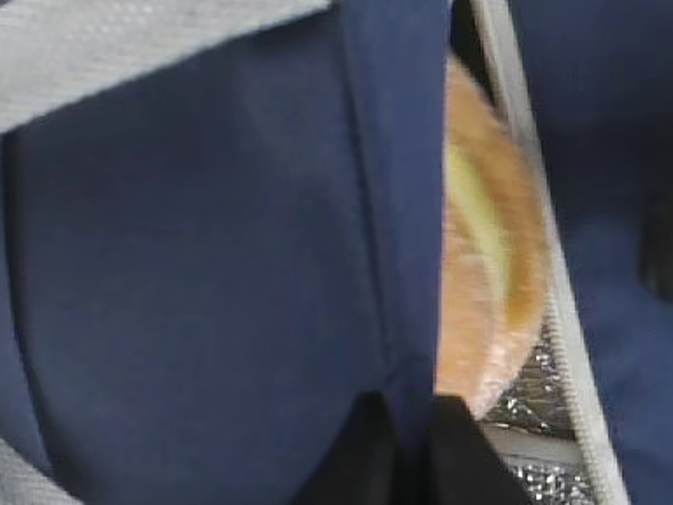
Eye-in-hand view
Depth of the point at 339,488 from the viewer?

about 0.091 metres

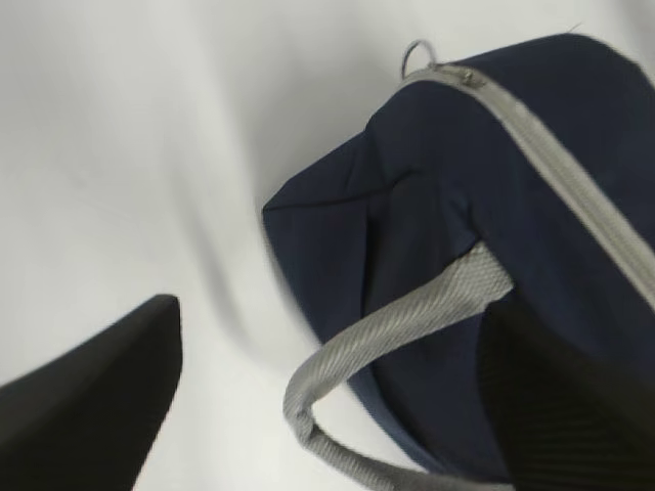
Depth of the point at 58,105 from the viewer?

about 0.325 metres

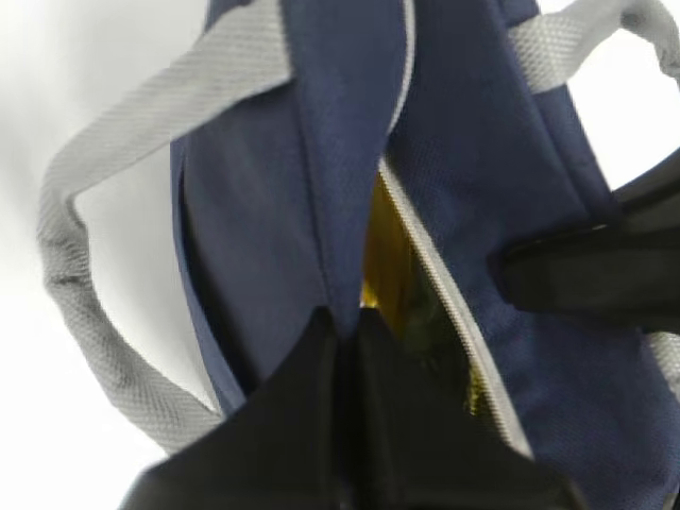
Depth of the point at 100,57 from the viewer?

about 0.311 metres

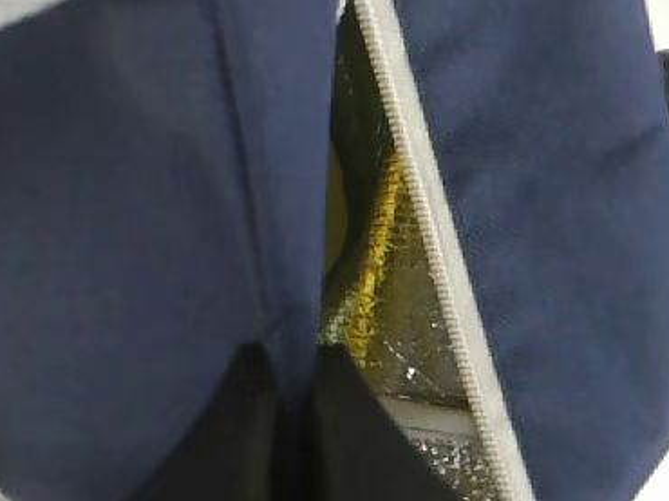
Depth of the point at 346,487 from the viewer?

about 0.084 metres

